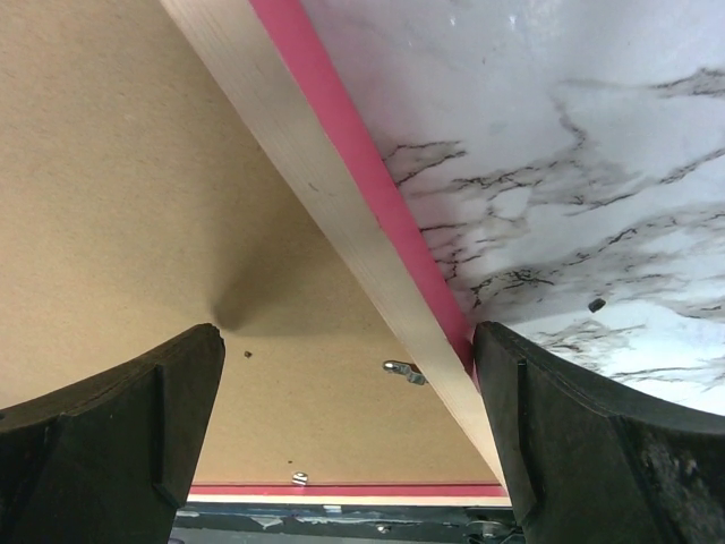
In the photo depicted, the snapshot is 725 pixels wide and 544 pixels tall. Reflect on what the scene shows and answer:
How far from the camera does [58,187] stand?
0.417 feet

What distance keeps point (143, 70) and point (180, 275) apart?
0.067 meters

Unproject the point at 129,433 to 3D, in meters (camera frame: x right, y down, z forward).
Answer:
(-0.048, 0.033, 0.090)

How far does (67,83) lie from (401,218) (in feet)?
0.285

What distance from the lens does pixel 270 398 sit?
7.73 inches

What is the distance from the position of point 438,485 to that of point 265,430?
10.0 cm

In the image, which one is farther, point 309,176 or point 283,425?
point 283,425

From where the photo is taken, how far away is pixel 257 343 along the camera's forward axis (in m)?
0.168

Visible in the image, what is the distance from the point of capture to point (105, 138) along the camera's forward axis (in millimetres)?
114

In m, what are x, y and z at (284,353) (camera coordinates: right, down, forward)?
(-0.031, 0.030, 0.170)

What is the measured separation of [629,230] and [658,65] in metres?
0.043

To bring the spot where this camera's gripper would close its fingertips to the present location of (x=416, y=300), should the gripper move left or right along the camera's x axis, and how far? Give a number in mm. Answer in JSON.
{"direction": "right", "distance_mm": 20}

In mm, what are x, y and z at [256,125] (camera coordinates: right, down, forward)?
(-23, -32, 95)

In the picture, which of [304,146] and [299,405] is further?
[299,405]

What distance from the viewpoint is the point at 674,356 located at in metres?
0.150

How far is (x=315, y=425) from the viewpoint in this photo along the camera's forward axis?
210 millimetres

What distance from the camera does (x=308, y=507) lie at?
361 mm

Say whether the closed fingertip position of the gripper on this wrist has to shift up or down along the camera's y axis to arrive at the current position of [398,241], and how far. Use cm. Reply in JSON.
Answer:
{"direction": "up", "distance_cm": 2.8}

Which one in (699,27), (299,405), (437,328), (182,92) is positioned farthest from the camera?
(299,405)

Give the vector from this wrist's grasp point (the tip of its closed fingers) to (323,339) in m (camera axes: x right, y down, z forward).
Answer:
(-0.009, 0.004, 0.012)

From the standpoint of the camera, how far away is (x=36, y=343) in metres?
0.190

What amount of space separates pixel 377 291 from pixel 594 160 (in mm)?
62

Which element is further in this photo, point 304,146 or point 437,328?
point 437,328

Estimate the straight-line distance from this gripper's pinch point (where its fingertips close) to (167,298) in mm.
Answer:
65

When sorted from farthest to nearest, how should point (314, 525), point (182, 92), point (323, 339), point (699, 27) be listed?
point (314, 525), point (323, 339), point (182, 92), point (699, 27)

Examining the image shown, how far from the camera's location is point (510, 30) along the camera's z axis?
0.279 ft

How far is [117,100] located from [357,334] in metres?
0.099
